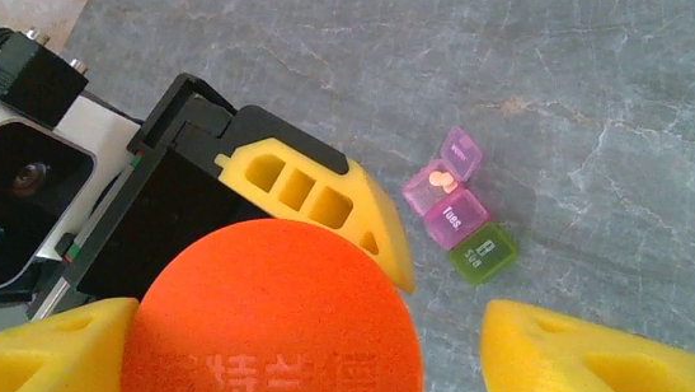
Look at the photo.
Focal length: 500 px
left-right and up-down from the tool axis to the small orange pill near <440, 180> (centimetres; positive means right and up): [9.4, -11.7]
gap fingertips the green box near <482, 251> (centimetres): 26.7
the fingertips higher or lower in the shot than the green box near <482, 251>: lower
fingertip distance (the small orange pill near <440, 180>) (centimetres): 28.8
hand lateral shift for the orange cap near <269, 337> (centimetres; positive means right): -0.7
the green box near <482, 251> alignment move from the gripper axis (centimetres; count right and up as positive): [11.3, -14.2]
